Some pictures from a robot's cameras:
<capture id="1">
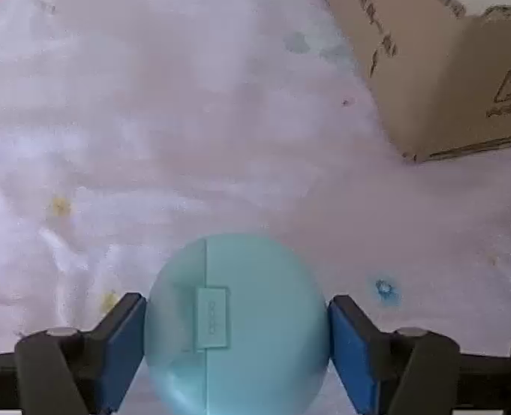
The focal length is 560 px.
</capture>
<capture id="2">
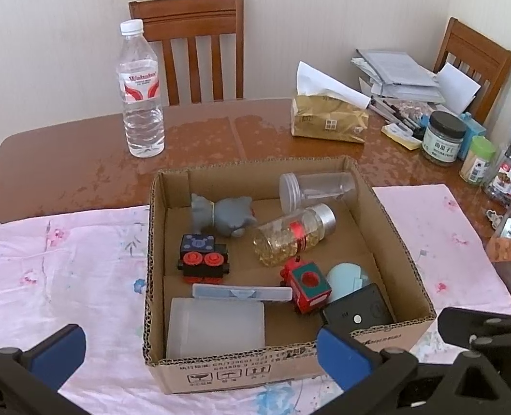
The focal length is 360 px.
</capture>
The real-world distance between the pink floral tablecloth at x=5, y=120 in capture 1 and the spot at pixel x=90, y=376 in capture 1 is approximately 5.7 inches.
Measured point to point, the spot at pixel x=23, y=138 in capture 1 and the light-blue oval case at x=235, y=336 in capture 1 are 4.9 inches apart.
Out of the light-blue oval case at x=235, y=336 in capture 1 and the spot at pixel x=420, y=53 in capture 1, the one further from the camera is the spot at pixel x=420, y=53 in capture 1.
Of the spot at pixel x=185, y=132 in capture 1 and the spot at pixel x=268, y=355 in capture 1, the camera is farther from the spot at pixel x=185, y=132 in capture 1.
